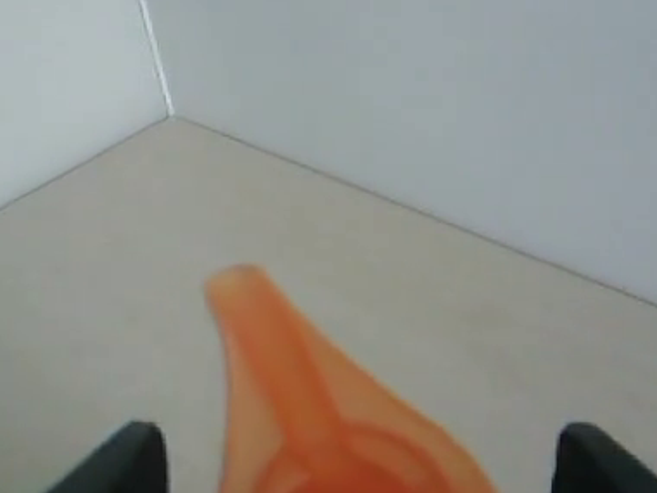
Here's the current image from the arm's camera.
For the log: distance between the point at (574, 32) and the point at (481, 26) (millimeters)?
61mm
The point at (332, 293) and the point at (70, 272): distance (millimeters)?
194mm
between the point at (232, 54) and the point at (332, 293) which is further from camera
The point at (232, 54)
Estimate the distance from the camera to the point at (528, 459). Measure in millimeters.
433mm
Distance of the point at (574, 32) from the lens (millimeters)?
448mm
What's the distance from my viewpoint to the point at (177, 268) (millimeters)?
605mm
